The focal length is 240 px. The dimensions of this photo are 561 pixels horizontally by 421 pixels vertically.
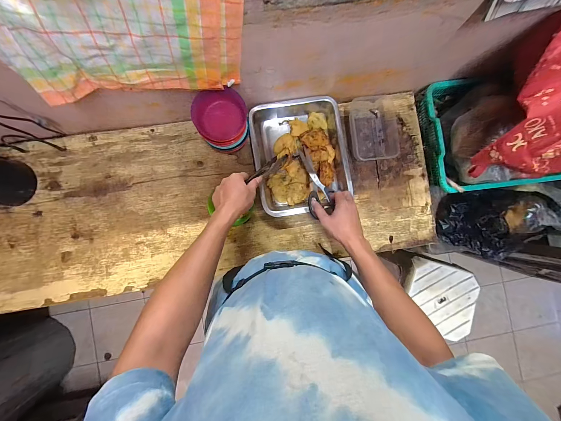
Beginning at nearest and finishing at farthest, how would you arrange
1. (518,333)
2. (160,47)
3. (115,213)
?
(160,47) < (115,213) < (518,333)

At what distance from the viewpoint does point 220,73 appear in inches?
18.30

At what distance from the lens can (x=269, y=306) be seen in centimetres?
30.7

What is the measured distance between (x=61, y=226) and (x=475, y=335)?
6.556 ft

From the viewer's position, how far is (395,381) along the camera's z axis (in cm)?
21.1

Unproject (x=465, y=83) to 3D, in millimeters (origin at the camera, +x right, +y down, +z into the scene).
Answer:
(501, -343, 662)

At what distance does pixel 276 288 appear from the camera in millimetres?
351

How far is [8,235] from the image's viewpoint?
644 millimetres

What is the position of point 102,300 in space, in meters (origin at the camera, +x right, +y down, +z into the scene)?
(-0.995, 0.504, 1.368)

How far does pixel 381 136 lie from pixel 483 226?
39.4 centimetres

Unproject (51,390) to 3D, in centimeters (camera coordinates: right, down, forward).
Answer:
(-109.5, 86.0, 117.1)

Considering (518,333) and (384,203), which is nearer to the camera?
(384,203)

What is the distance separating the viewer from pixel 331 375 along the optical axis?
0.694ft

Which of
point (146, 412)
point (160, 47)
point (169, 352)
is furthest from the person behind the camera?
point (160, 47)

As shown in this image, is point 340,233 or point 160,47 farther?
point 340,233

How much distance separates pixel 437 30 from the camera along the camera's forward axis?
47.1 cm

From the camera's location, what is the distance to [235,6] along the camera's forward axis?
35.2 cm

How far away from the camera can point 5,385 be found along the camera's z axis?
38.13 inches

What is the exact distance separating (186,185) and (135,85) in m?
0.27

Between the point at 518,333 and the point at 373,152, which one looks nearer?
the point at 373,152

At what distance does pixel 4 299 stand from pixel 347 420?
0.89m

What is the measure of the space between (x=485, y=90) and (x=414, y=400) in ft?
2.56

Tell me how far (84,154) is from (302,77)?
23.96 inches
